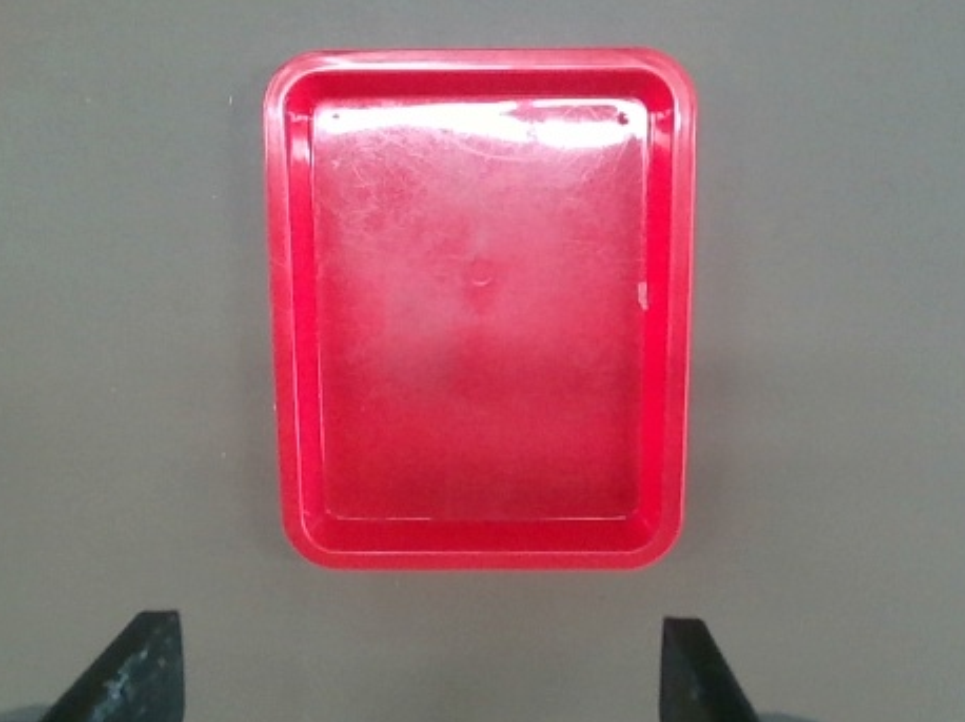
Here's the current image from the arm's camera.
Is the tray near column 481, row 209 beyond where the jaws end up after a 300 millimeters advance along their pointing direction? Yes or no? yes
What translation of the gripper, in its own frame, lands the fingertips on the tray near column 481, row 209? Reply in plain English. Measured from the fingertips in the gripper's own frame, the tray near column 481, row 209 lies 13 millimeters right, 100 millimeters up and 386 millimeters forward.
